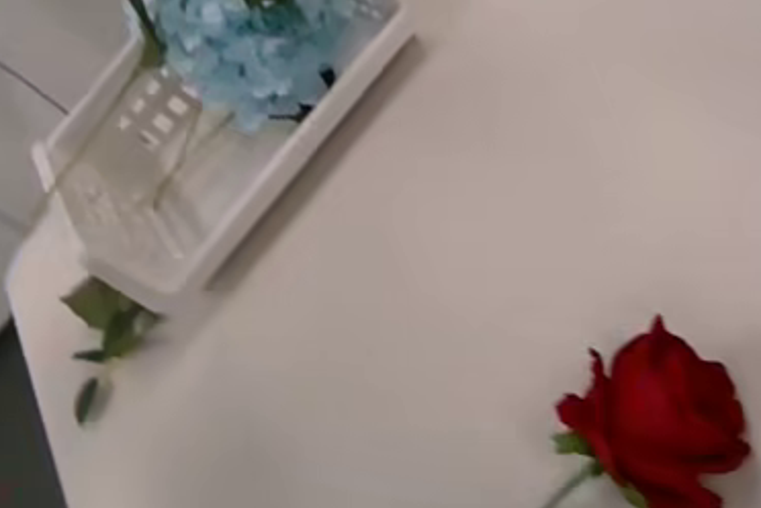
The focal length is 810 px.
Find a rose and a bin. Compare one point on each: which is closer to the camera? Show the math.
Rose: at (663, 425), depth ~ 36.1 cm
Bin: at (127, 222), depth ~ 79.9 cm
Compare the depths: 36.1 < 79.9
Closer: rose
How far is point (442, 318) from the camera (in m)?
0.545
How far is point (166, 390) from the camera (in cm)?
68.6
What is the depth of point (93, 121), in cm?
85.8
